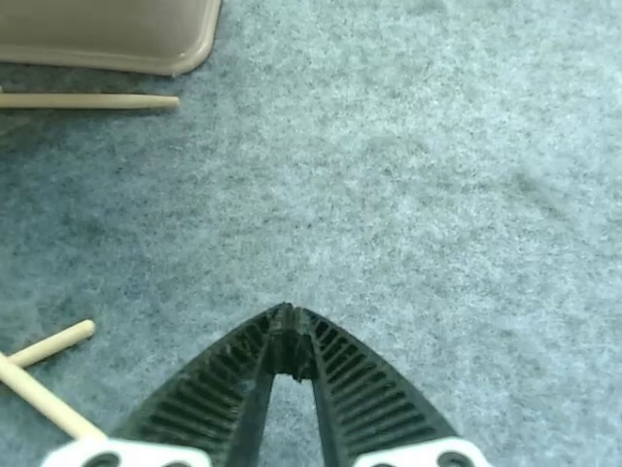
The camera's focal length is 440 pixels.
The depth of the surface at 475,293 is 15.9 cm.
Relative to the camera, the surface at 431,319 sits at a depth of 15.5 cm.
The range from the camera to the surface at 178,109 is 18.1 cm.
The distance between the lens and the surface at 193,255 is 15.7 cm.
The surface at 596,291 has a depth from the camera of 16.2 cm.
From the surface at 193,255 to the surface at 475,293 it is 10.3 cm.
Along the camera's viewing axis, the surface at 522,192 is 17.5 cm out.
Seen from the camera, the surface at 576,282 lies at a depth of 16.3 cm.
